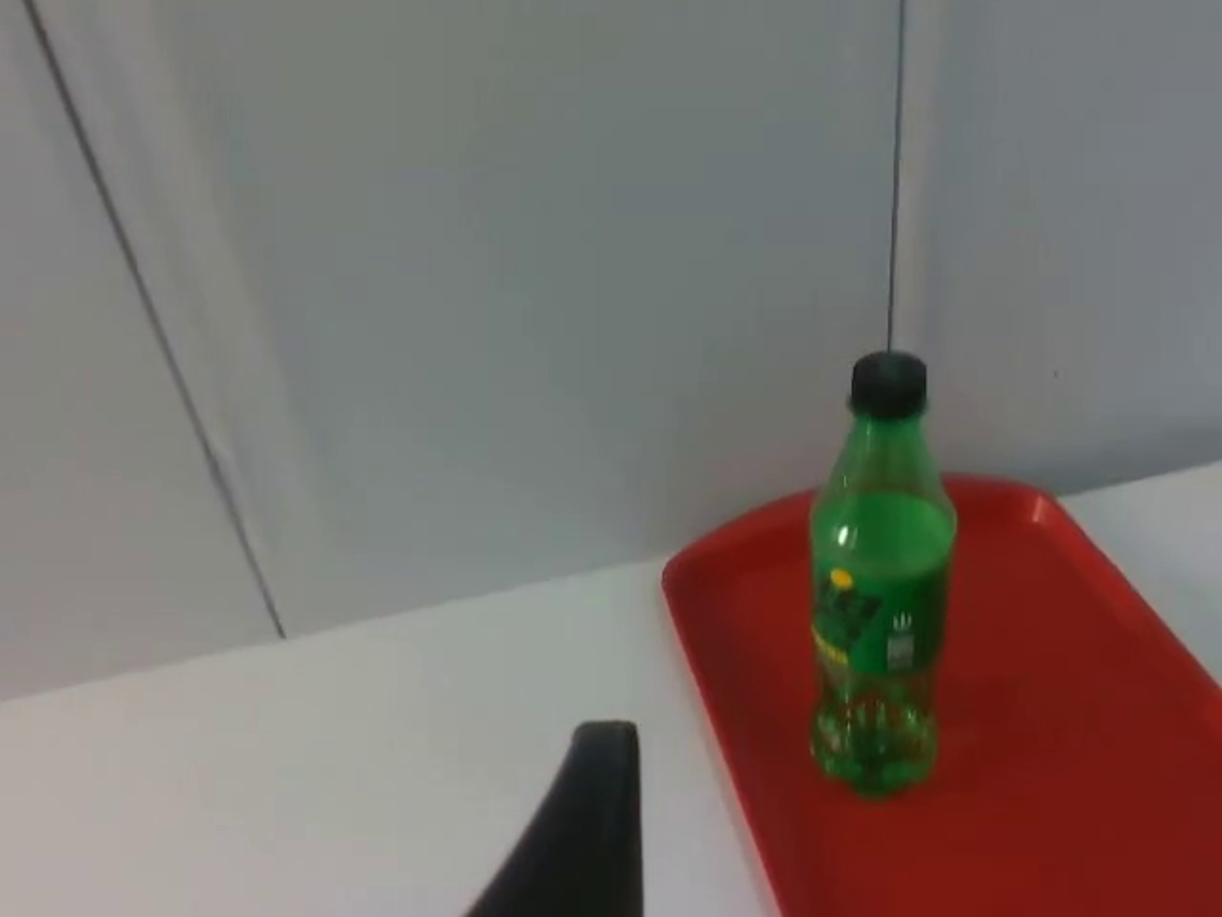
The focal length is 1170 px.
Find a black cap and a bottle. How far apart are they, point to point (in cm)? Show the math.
Black cap: at (888, 377), depth ≈ 45.3 cm
Bottle: at (884, 514), depth ≈ 48.1 cm
Gap in the image plane ≈ 5.4 cm
Depth gap = 48.1 − 45.3 = 2.8 cm
Straight-line distance = √(gap in the image plane² + depth gap²) = √(5.4² + 2.8²) = 6.1 cm
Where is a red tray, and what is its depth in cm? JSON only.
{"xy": [1072, 797], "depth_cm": 57.3}
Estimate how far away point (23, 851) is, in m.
0.61
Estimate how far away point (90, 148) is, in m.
0.51
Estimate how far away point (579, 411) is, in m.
0.66
